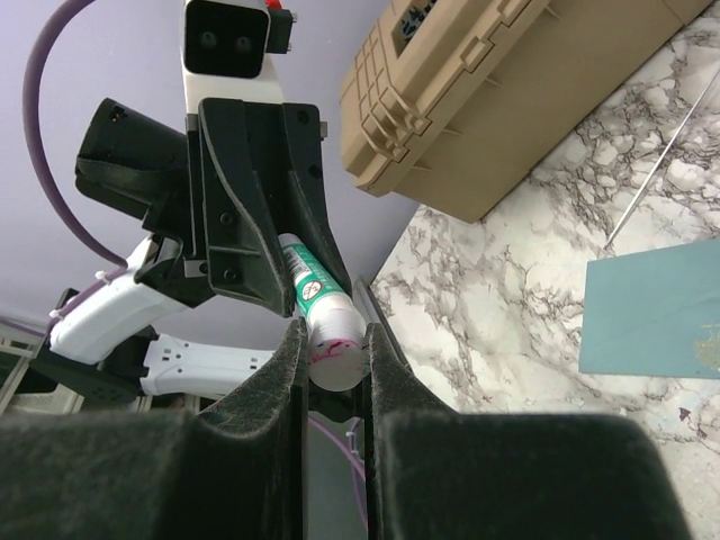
closest to lens, the point at [17, 78] or the point at [259, 135]	The point at [259, 135]
the point at [120, 181] z-depth	11.5 inches
Distance (the point at [55, 253], the point at [259, 135])	25.8 inches
the point at [17, 78] ↔ the point at [480, 407] distance	28.8 inches
the point at [480, 407] depth from viewpoint	19.6 inches
the point at [214, 372] depth (from camera)	20.7 inches
camera range to the point at [327, 342]	5.4 inches
